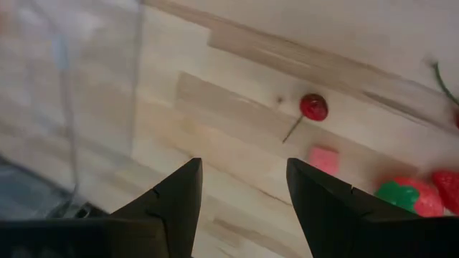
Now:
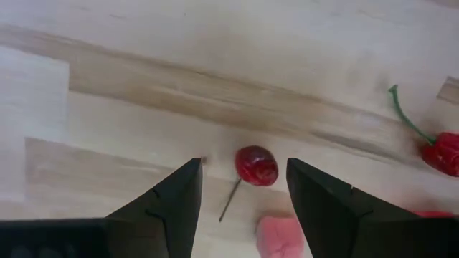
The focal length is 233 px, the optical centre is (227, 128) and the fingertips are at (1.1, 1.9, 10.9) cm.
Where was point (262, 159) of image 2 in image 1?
[318, 103]
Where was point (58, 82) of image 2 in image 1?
[202, 40]
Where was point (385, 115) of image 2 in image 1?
[428, 86]
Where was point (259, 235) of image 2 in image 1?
[309, 160]
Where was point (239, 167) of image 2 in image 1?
[302, 107]
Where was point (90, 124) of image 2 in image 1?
[216, 67]
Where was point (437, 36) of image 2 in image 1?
out of view
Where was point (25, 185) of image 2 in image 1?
[174, 98]
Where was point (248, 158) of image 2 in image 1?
[309, 101]
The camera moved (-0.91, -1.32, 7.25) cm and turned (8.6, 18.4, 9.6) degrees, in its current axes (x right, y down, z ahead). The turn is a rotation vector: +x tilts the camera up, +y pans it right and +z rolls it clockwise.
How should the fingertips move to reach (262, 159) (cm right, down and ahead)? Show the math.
Match in image 1: (318, 103)
Lens distortion: small
Corrected for the turn = (318, 103) rotated by (-8.6, -18.4, -9.6) degrees = (237, 131)
Shift in y = 131 - 159 = -28 px
Pixels from centre = 131 - 128 = 3 px
Depth = (focal length * move down - pixels from centre * move ahead) / shift = (233 * (-1.32) - 3 * 7.25) / (-28) = (-307.56 - 21.75) / (-28) = -329.31 / (-28) = 11.8 cm
Right of the camera = (x - centre x) * depth / focal length = (262 - 227) * 11.8 / 233 = 1.8 cm
Down from the camera = (y - centre y) * depth / focal length = (159 - 128) * 11.8 / 233 = 1.6 cm
From the fingertips = (right, down, depth) - fingertips = (1.8, 1.6, 11.8) - (1.1, 1.9, 10.9) = (0.7, -0.3, 0.9) cm
Would closing now pinch that exact spot? maybe
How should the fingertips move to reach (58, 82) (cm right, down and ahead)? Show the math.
Match in image 1: (202, 40)
Lens distortion: small
Corrected for the turn = (202, 40) rotated by (-8.6, -18.4, -9.6) degrees = (111, 84)
Shift in x = 111 - 58 = 53 px
Pixels from centre = 111 - 227 = -116 px
Depth = (focal length * move right - pixels from centre * move ahead) / shift = (233 * (-0.91) - (-116) * 7.25) / 53 = (-212.03 - (-841)) / 53 = 628.97 / 53 = 11.9 cm
Right of the camera: about -8.8 cm
Down from the camera: about -2.4 cm
From the fingertips = (right, down, depth) - fingertips = (-8.8, -2.4, 11.9) - (1.1, 1.9, 10.9) = (-9.9, -4.3, 1.0) cm
Would closing now pinch that exact spot? no
